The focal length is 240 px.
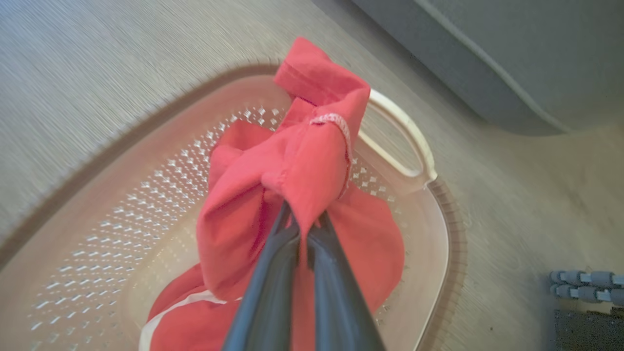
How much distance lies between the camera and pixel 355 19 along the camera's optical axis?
0.454m

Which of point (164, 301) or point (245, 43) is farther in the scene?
point (245, 43)

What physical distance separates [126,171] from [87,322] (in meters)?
0.140

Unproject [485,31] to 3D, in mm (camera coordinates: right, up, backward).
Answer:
(210, 163, -273)

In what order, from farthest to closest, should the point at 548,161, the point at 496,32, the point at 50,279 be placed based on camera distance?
1. the point at 548,161
2. the point at 496,32
3. the point at 50,279

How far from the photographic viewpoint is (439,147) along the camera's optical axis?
430 millimetres

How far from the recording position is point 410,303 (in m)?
0.192

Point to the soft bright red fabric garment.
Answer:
(302, 165)

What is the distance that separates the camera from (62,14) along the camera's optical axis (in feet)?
1.094

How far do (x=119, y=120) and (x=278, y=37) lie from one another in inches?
11.02

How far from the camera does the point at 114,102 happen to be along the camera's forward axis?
31.8cm

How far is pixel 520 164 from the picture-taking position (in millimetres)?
471

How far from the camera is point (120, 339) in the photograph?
0.214 metres

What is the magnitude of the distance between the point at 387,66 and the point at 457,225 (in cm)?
36.1

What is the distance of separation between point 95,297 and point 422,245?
0.920 feet

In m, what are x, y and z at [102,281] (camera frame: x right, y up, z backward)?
(-0.173, -0.094, -0.193)

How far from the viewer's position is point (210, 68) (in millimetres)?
369

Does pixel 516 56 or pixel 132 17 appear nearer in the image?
pixel 516 56
